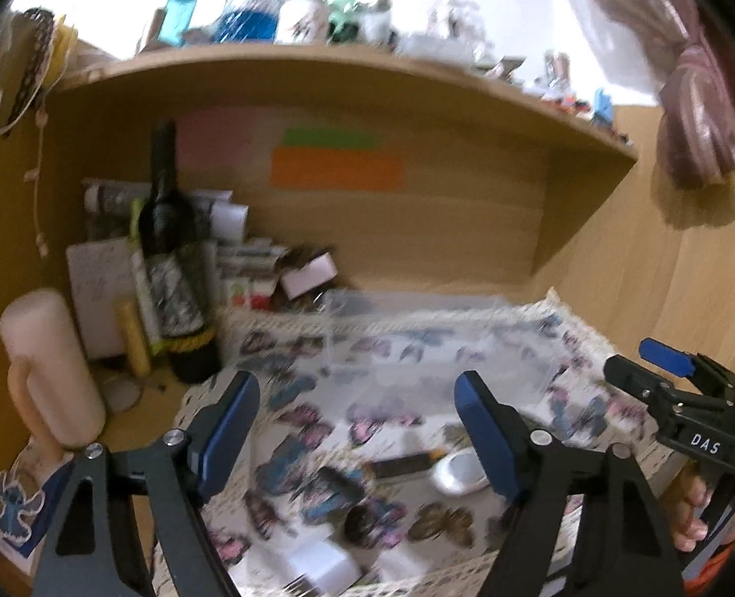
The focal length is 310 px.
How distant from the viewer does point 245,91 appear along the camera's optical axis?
11.32 inches

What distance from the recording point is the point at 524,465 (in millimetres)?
62

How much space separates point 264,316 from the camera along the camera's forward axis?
0.381 meters

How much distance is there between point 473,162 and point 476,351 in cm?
31.7

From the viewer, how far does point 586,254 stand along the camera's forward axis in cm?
44.4

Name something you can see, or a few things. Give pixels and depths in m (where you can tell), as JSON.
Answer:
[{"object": "dark flat bar", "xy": [398, 467], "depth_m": 0.234}, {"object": "white plug", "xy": [318, 571]}, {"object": "wine bottle", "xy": [173, 272], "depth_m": 0.254}, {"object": "pink cylinder", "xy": [49, 367]}]

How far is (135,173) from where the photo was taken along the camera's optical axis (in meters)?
0.345

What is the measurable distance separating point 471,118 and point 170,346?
0.499 meters

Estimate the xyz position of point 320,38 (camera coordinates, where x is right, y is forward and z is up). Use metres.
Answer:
(-0.042, 0.208, 0.244)

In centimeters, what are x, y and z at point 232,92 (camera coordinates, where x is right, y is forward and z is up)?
(-16.3, 28.5, 25.1)

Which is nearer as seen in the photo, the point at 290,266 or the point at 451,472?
the point at 451,472

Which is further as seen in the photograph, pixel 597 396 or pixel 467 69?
pixel 597 396

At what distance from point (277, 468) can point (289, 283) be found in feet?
0.827

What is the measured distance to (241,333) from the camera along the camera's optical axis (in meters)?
0.375

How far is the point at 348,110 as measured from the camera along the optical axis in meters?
0.397

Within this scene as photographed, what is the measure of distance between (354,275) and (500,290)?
31.4 cm

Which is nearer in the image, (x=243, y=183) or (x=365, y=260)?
(x=243, y=183)

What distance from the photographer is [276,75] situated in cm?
23.3
